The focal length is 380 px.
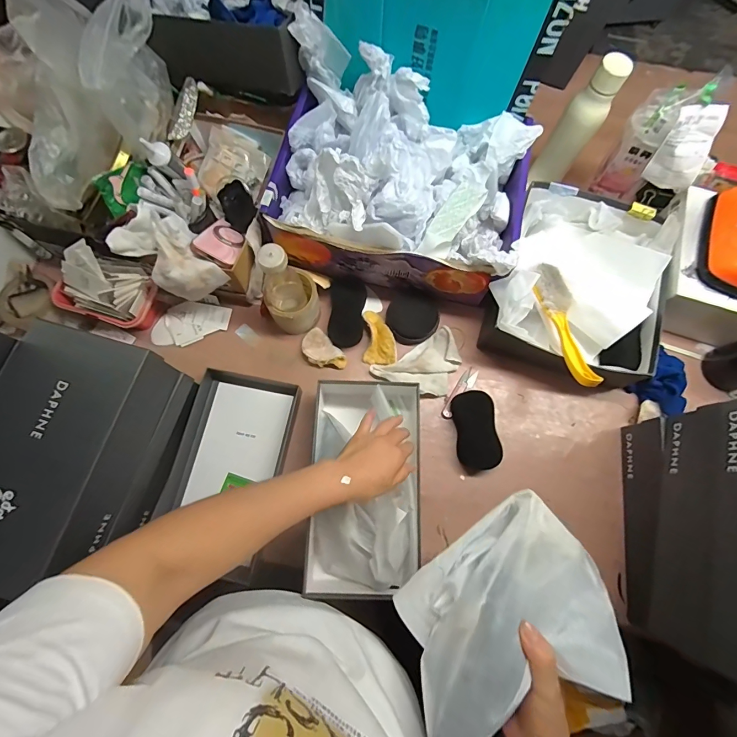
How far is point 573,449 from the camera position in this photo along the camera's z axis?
651 mm

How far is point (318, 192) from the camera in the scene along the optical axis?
0.583 meters

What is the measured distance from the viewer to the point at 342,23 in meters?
0.576

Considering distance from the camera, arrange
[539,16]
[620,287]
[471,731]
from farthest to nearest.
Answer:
[620,287]
[539,16]
[471,731]

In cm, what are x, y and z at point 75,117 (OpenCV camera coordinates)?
(-43.0, -36.9, 56.0)

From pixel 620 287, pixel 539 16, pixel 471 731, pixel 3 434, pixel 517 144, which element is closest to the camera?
pixel 471 731

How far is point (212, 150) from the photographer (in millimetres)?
719

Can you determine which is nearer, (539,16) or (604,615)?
(604,615)

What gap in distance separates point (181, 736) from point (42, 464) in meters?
0.384

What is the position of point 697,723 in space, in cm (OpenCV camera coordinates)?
(70.0, 75.7, 81.3)

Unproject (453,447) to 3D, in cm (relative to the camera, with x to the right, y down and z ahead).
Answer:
(14.5, 13.4, 64.7)

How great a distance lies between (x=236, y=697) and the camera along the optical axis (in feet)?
0.763

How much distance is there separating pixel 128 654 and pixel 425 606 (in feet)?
0.843

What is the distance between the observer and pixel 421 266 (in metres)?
0.605

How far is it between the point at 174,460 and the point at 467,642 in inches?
18.82

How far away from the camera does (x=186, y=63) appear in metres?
0.684

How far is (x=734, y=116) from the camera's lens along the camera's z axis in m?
0.841

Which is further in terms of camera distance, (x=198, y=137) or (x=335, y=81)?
(x=198, y=137)

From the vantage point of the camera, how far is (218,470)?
0.628m

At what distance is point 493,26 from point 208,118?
0.504 m

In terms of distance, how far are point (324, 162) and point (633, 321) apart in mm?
545

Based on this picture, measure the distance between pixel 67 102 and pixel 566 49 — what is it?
36.18 inches

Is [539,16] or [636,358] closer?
[539,16]
